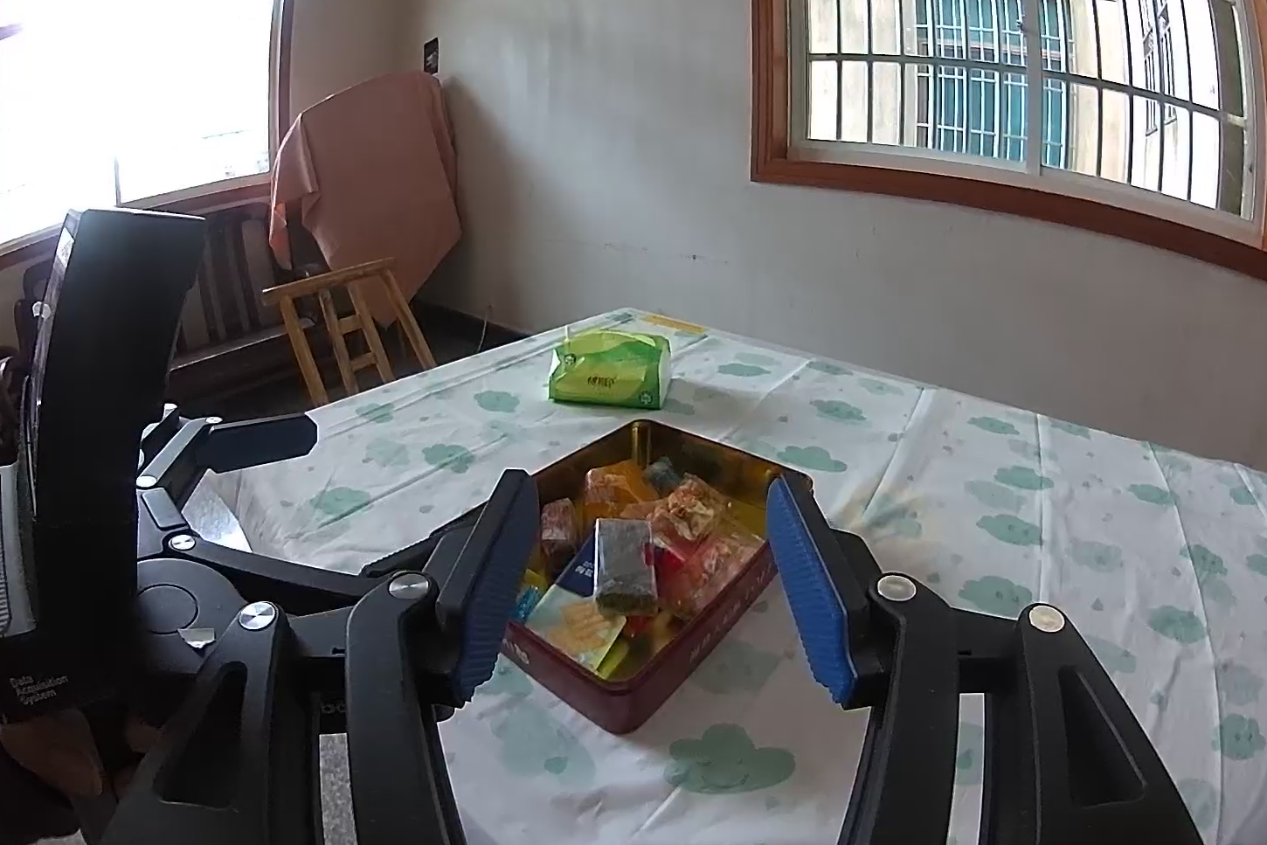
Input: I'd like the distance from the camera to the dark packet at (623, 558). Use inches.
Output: 12.1 in
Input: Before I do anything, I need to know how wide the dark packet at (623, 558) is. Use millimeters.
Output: 36 mm
